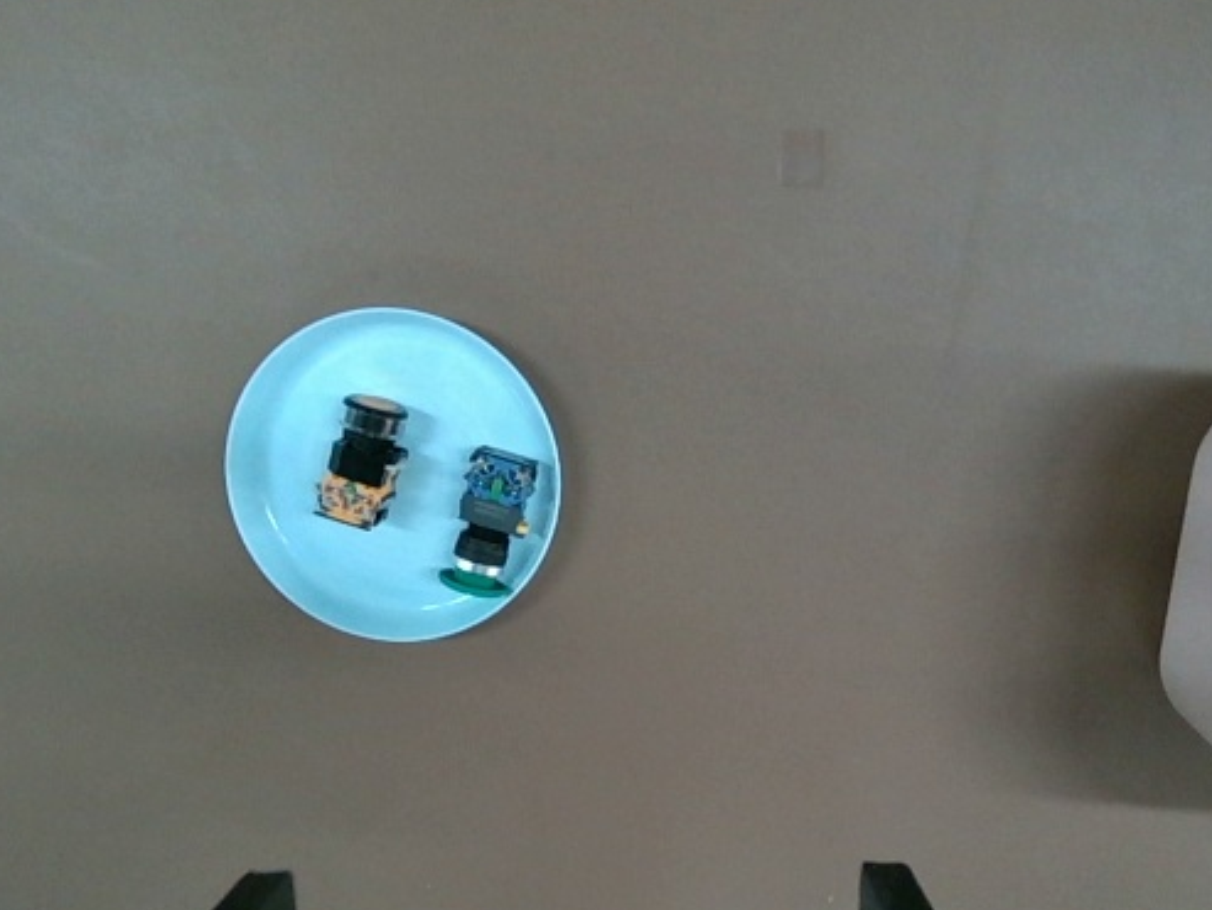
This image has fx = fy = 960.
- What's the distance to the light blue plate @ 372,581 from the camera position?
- 54.8 cm
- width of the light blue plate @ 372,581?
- 18.3 cm
